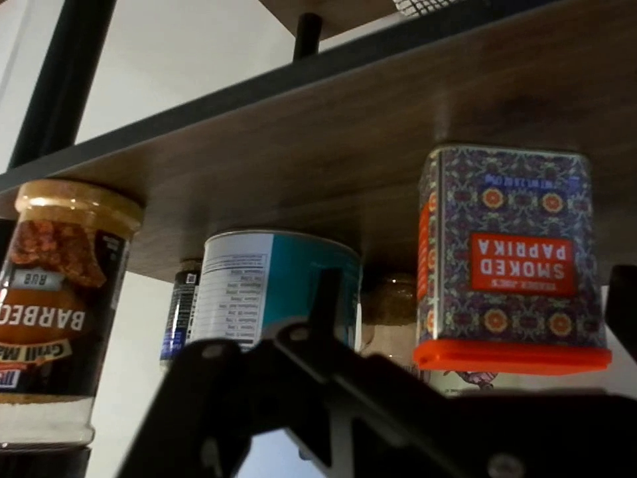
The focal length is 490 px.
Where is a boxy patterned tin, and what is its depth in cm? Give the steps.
Position in the image: (506, 274)
Edges: (419, 243), (592, 248)
Span in the image = √((592 - 419)² + (248 - 243)²) = 173 px
True span ≈ 6.0 cm
Distance from the camera = focal length × true span / span in the image = 490 × 6.0 / 173 = 17.0 cm
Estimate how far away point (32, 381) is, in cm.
20.0
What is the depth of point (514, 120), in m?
0.17
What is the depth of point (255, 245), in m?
0.27
